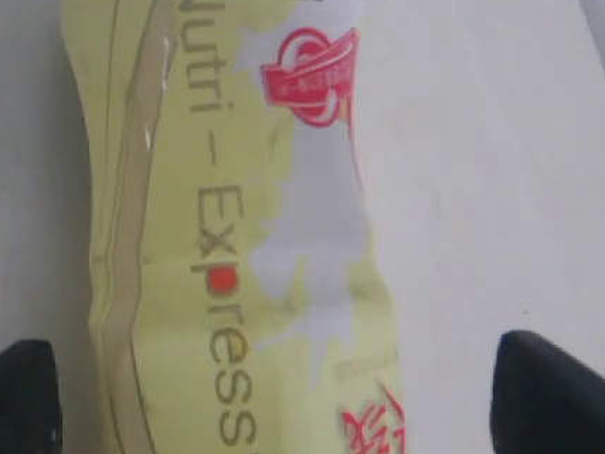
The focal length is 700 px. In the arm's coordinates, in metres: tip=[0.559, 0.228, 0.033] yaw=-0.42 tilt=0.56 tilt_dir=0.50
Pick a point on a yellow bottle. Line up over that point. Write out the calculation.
Yellow bottle: at (230, 236)
Spot straight below the gripper: (277, 388)
Gap right in the picture ≈ -0.007 m
Gap up in the picture ≈ 0.026 m
Picture right, in the arm's axes = (cos(yaw), sin(yaw)) = (cos(-0.42), sin(-0.42)) = (0.913, -0.408)
Picture up, in the arm's axes = (-sin(yaw), cos(yaw)) = (0.408, 0.913)
Move = gap right × picture right + gap up × picture up = -0.007 × (0.913, -0.408) + 0.026 × (0.408, 0.913) = (0.004, 0.027) m
Target = tip + move = (0.559, 0.228) + (0.004, 0.027) = (0.563, 0.255) m
Length of the move = √(0.004² + 0.027²) = 0.027 m
Already lined up (within 0.02 m)? 0.027 ≥ 0.02, so no
